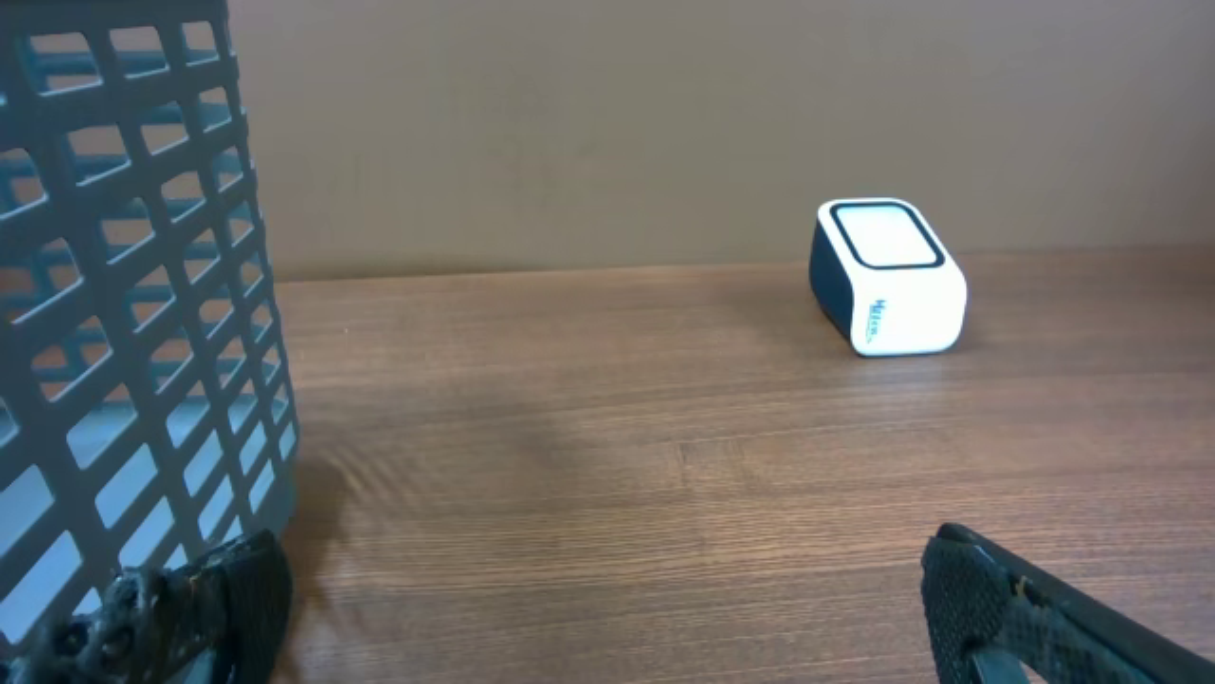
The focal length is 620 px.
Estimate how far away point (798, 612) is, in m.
0.28
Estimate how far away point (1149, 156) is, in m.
0.61
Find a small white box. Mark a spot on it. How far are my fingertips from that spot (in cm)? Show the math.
Where the fingertips would meet: pixel (605, 561), depth ≈ 9.5 cm
Small white box: pixel (887, 284), depth ≈ 45.0 cm
Ahead = object depth - fingertip depth = 45.0 - 9.5 = 35.5 cm
Right of the fingertips ≈ 20.2 cm
Down from the fingertips ≈ -7.7 cm
Distance = √(ahead² + right² + down²) = √(35.5² + 20.2² + (-7.7)²) = 41.6 cm
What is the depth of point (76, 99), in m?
0.17
